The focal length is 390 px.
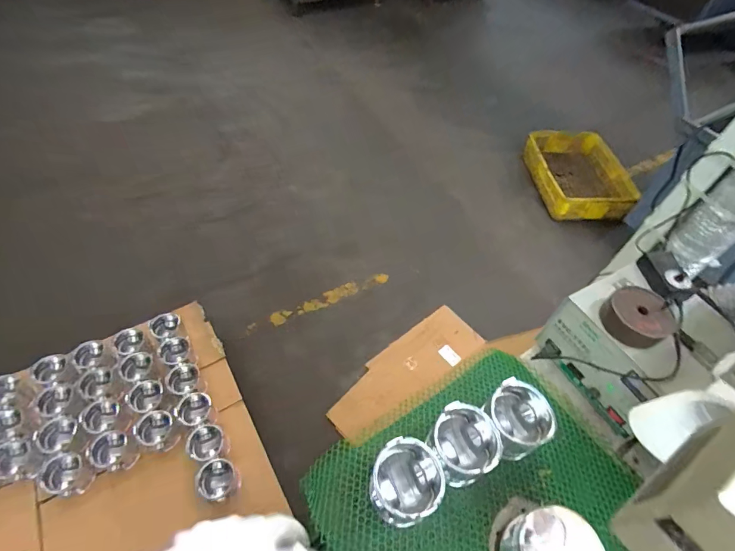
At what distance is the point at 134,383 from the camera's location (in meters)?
1.13

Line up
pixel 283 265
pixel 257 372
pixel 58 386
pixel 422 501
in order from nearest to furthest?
pixel 422 501
pixel 58 386
pixel 257 372
pixel 283 265

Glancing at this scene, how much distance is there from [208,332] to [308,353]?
0.45 meters

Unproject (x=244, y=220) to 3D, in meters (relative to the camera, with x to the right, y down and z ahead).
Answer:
(-0.640, -0.287, 2.032)

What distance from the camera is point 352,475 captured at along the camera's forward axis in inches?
22.19

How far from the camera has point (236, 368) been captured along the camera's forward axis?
1546mm

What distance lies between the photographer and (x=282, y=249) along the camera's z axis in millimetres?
2001

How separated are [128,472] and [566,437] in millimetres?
1114

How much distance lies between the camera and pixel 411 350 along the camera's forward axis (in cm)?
160.2

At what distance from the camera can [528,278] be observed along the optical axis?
7.717ft

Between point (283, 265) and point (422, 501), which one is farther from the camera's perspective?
point (283, 265)

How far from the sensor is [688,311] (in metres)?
0.62

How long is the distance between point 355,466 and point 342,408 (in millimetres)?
871

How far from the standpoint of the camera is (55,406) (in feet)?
3.52

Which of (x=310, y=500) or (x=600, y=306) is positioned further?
(x=600, y=306)

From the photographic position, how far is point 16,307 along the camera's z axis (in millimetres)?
1585

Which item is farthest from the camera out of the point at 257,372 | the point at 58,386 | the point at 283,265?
the point at 283,265

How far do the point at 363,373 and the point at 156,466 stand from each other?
716 millimetres

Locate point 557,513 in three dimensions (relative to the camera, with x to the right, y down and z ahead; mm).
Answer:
(221, 277, 454)

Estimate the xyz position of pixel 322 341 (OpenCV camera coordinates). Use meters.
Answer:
(-0.191, 0.283, 1.661)

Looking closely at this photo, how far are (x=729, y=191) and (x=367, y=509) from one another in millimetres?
722

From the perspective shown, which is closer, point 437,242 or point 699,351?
point 699,351

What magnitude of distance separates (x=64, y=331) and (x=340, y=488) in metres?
1.61
